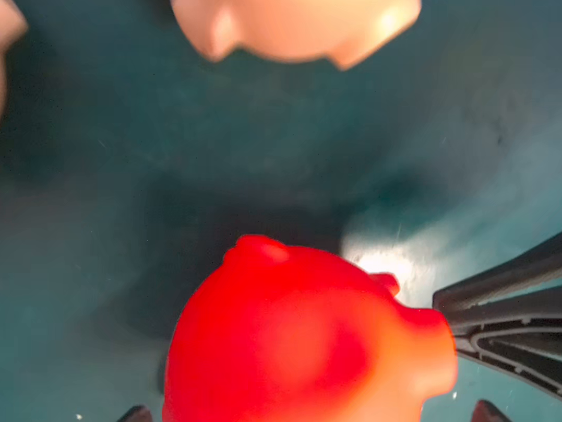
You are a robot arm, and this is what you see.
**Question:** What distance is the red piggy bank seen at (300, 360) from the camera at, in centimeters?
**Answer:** approx. 10.4 cm

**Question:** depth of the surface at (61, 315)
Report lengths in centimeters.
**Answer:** approx. 17.6 cm

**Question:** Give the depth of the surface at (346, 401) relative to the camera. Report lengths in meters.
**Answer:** approx. 0.099 m

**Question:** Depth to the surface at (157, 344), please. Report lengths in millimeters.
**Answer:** approx. 190 mm

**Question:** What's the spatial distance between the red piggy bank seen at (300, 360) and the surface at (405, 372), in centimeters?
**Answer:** approx. 3.3 cm

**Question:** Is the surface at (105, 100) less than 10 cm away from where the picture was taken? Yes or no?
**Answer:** no

